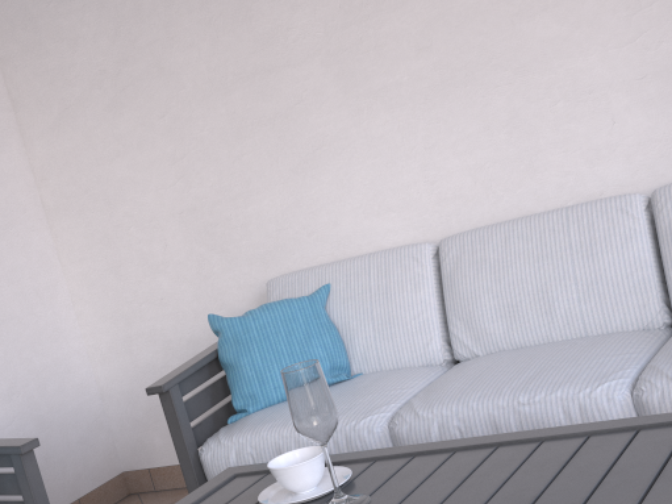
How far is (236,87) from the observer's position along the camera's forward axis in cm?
418

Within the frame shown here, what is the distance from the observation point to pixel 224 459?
3.52 meters

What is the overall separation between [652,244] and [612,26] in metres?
0.66

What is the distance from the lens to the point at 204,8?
13.7 feet

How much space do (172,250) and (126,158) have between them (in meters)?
0.40

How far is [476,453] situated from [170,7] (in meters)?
2.42

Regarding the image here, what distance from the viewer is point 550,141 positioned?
3.69m

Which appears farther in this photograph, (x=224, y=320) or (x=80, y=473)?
(x=80, y=473)

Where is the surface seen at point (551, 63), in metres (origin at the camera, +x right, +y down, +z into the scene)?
(0.66, -0.58, 3.64)

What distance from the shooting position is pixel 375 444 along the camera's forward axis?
3.27 meters

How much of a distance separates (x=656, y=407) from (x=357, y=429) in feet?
2.70

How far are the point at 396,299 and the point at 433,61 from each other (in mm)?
779

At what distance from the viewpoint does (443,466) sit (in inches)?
93.4

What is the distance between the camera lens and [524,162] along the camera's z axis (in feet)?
12.3

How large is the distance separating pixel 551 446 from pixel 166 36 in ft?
8.23

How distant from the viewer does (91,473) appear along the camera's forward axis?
4678mm

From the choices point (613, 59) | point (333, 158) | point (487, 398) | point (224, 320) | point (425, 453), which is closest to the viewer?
point (425, 453)

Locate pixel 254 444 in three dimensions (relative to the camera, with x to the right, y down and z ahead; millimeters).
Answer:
(-242, 565, 3467)

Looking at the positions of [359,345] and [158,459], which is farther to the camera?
[158,459]

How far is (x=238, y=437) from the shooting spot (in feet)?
11.5

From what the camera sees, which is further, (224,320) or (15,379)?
(15,379)

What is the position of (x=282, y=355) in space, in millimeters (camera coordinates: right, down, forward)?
(-173, 328, 3720)

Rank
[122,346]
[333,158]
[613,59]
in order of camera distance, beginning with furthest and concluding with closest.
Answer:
[122,346]
[333,158]
[613,59]
